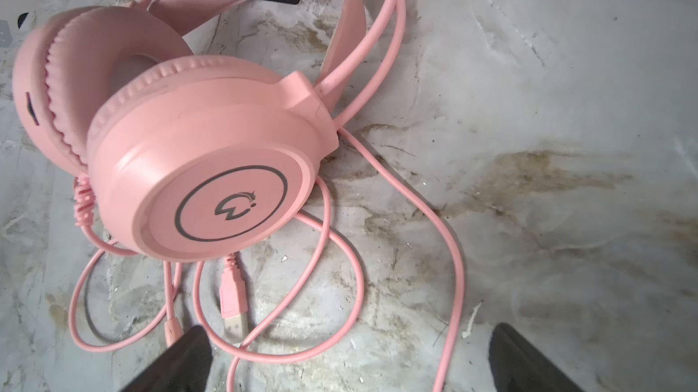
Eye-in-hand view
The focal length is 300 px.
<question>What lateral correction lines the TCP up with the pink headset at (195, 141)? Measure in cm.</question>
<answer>5.4 centimeters to the left</answer>
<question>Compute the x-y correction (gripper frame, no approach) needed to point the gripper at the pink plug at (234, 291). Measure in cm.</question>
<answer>7.1 centimeters to the left; 6.1 centimeters down</answer>
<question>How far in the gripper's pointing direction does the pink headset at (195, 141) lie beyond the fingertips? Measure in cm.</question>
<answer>4.0 centimeters</answer>
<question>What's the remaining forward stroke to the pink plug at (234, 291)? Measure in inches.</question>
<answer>3.0 inches</answer>
